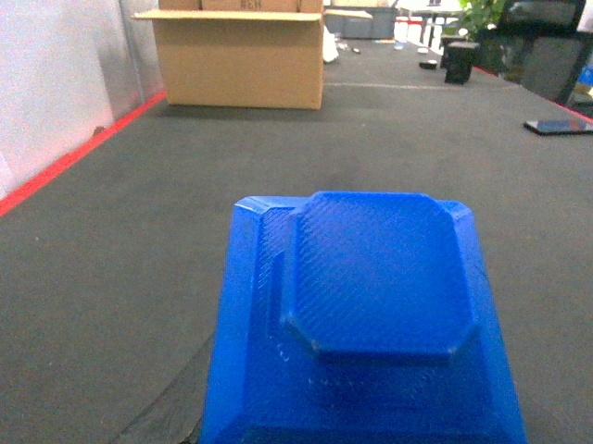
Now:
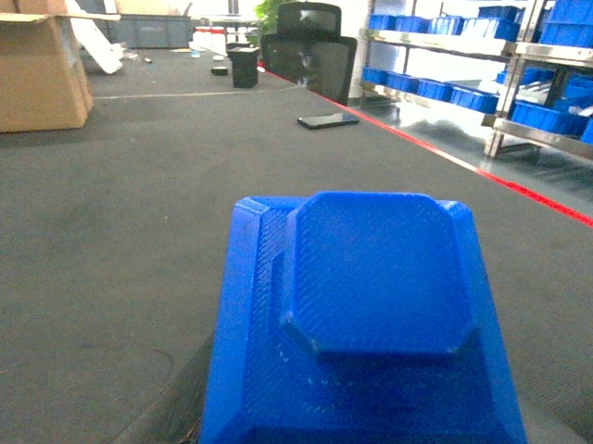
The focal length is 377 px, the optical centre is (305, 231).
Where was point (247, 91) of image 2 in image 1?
[461, 87]
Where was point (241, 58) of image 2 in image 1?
[460, 54]
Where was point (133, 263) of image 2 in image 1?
hidden
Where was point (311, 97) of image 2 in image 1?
[534, 99]
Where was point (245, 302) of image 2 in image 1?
moved
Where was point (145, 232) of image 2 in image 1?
hidden
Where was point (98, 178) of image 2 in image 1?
[344, 155]
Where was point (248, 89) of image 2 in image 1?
[461, 85]
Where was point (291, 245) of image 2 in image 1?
moved
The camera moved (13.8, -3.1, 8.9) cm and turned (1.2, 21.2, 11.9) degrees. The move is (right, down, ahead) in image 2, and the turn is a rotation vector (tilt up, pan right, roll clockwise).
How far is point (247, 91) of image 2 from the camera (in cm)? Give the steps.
Same point in image 1: (461, 87)
Lens distortion: small
Without the rotation = (461, 87) rotated by (-1.2, -21.2, -11.9) degrees = (285, 92)
Disparity in x = 285 - 247 = 38 px
Pixels from centre = 285 - 305 = -20 px
Depth = (focal length * move right - pixels from centre * move ahead) / disparity = (377 * 13.8 - (-20) * 8.9) / 38 = (5202.6 - (-178)) / 38 = 5380.6 / 38 = 141.6 cm
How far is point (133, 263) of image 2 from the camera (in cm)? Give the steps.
Same point in image 1: hidden, so can't triangulate
Depth by eye ≈ 47.1 cm
